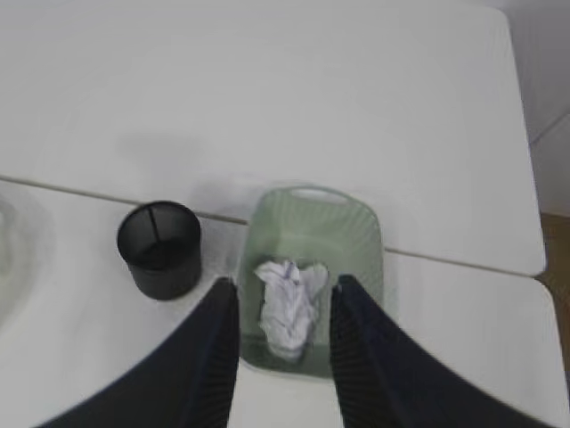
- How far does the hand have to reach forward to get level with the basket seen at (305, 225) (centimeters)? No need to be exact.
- Close to 40 cm.
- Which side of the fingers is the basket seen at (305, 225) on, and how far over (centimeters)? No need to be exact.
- My estimate is 4 cm to the right.
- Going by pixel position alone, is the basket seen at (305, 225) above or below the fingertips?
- In the frame, the basket seen at (305, 225) is above the fingertips.
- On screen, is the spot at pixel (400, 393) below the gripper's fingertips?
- Yes.
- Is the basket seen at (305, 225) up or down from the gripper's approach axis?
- You'd move down.
